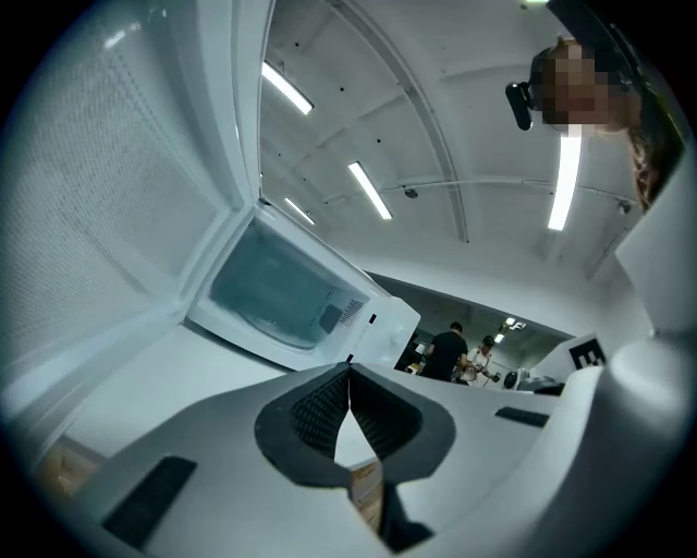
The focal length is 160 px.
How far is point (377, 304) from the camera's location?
1.174 ft

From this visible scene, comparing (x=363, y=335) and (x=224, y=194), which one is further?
(x=363, y=335)

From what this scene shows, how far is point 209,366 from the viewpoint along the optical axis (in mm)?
172

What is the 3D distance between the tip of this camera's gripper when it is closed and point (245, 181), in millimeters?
204

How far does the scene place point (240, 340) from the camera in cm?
23.6

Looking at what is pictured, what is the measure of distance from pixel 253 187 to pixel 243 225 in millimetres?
79

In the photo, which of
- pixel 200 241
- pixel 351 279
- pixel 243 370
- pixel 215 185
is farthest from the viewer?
pixel 351 279

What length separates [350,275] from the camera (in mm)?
323

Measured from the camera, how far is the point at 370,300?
1.147ft

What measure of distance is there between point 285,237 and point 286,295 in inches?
12.03

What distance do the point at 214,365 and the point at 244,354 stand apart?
78 millimetres

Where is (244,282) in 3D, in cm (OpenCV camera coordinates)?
(-32.8, 0.7, 45.7)

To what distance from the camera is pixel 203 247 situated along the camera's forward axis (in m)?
0.17

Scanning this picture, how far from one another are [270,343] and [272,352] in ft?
0.06

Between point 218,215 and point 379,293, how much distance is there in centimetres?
31.8

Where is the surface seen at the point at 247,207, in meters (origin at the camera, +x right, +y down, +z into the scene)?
(-0.147, -0.105, 0.202)

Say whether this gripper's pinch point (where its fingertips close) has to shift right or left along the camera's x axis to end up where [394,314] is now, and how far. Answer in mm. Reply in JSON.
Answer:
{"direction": "right", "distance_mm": 89}

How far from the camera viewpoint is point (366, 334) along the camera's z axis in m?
0.35

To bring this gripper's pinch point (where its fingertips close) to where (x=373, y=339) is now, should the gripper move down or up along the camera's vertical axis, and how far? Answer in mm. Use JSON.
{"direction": "down", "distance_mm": 80}

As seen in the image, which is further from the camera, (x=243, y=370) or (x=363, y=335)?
(x=363, y=335)

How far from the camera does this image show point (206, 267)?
0.611 ft

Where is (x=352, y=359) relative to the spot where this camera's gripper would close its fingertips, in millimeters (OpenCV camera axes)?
(-5, 118, 228)

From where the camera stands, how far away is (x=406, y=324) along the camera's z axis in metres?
0.36

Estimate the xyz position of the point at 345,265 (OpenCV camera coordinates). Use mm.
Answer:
(-10, -29, 316)

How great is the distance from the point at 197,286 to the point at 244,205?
0.13 m

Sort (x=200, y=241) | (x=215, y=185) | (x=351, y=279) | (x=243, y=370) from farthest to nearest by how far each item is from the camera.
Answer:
(x=351, y=279)
(x=243, y=370)
(x=200, y=241)
(x=215, y=185)

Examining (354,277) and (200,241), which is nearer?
(200,241)
